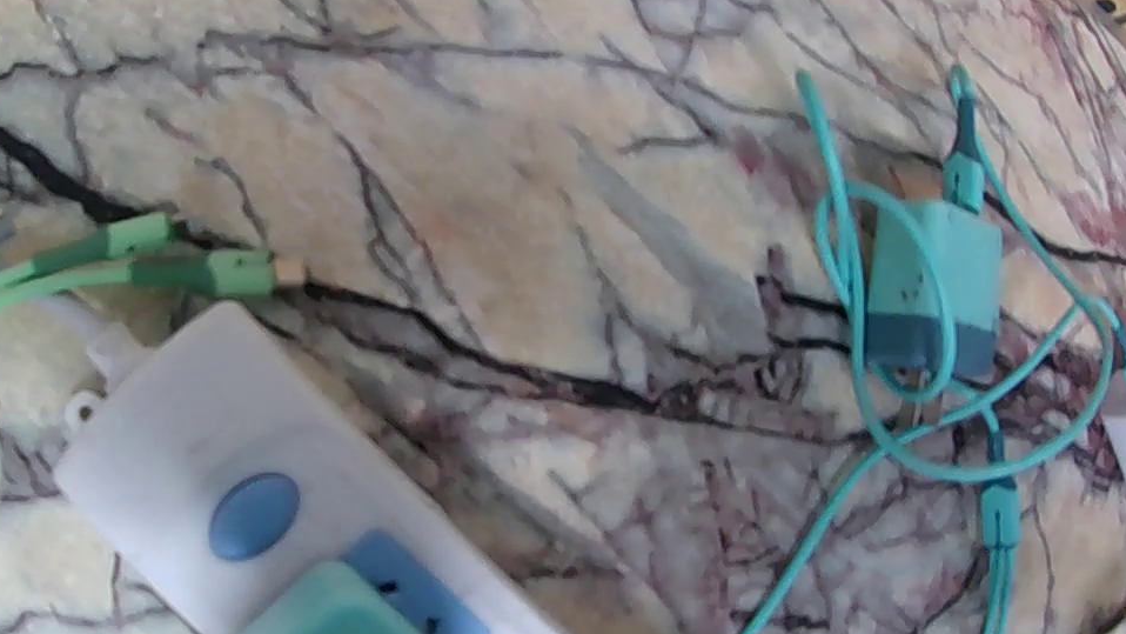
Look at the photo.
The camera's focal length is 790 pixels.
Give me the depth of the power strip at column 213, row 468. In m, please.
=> From the viewpoint of this photo, the power strip at column 213, row 468 is 0.140 m away.
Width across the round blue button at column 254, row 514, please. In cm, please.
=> The width across the round blue button at column 254, row 514 works out to 1.3 cm.
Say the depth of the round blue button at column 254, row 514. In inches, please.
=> Relative to the camera, the round blue button at column 254, row 514 sits at a depth of 5.5 in.
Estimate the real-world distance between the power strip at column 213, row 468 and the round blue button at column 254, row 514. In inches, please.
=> The segment joining the power strip at column 213, row 468 and the round blue button at column 254, row 514 has a length of 0.5 in.
